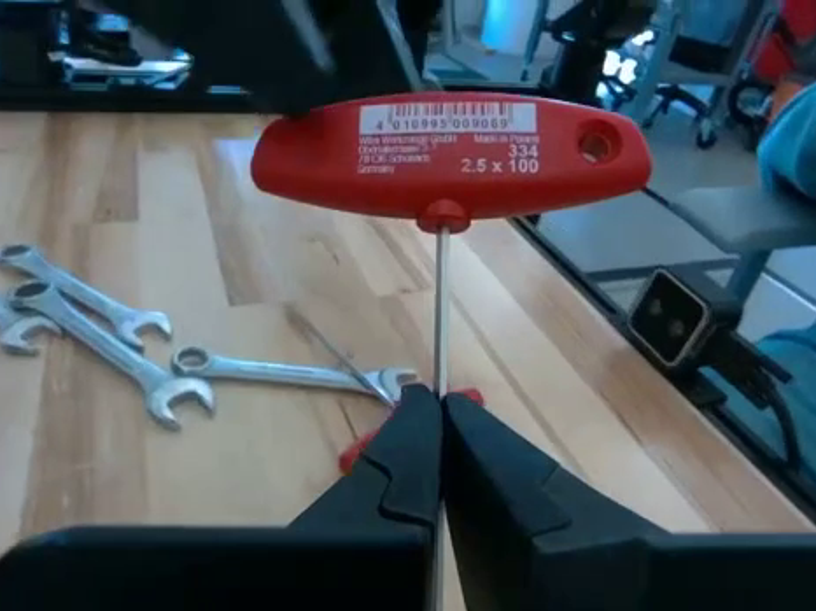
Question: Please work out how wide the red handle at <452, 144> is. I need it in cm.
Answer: Roughly 2.6 centimetres.

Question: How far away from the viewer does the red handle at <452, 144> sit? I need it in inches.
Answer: Looks like 4.2 inches.

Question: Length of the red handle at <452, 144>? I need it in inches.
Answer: My estimate is 3.0 inches.

